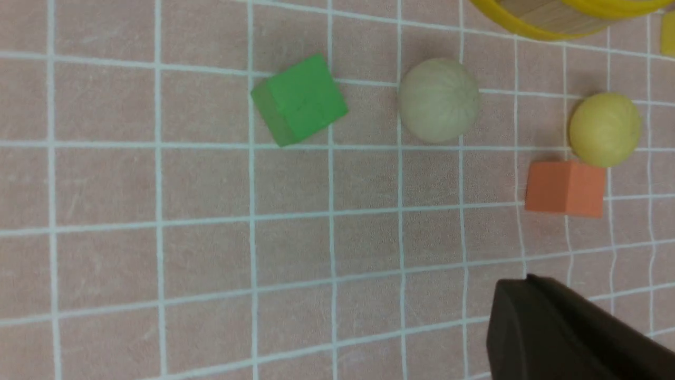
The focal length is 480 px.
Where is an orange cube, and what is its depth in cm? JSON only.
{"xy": [566, 183], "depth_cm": 31.8}
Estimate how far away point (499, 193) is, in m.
0.340
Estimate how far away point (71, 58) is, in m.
0.234
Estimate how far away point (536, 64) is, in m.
0.354
